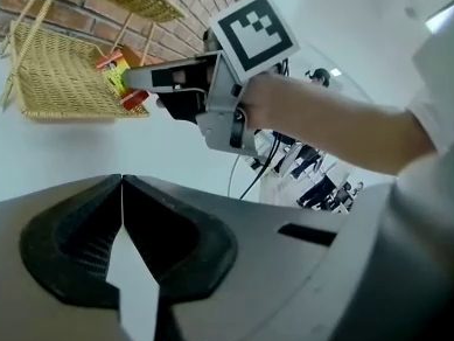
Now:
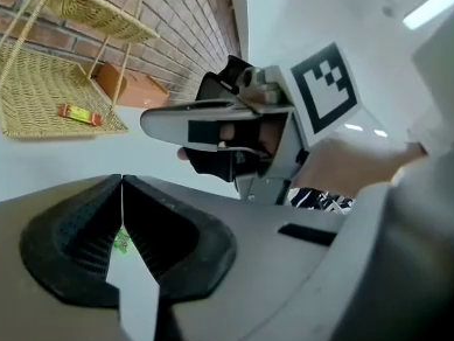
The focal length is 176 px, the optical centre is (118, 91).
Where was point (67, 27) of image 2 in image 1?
[86, 7]
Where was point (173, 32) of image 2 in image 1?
[193, 17]
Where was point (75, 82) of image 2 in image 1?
[93, 65]
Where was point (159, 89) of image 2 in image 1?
hidden
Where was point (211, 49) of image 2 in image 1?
hidden
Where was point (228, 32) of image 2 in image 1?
hidden
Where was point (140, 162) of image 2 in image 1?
[160, 149]
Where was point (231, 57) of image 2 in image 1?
hidden
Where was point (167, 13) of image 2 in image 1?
out of view
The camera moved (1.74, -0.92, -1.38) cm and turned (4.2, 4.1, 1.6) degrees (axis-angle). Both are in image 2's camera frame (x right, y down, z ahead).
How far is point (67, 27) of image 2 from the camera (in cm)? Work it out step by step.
Same point in image 1: (86, 7)
Lens distortion: too large to triangulate
Estimated depth ≈ 43.6 cm
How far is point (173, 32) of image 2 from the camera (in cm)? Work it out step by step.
Same point in image 1: (193, 17)
Lens distortion: too large to triangulate
Estimated depth ≈ 75.3 cm
